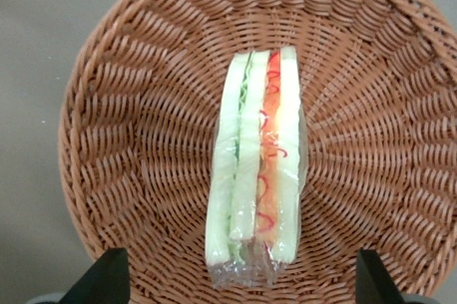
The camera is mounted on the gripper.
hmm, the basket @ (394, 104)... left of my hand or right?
right
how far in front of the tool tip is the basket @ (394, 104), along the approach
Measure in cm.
14.1cm
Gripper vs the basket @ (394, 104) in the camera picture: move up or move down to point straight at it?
up
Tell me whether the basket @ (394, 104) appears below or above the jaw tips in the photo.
above
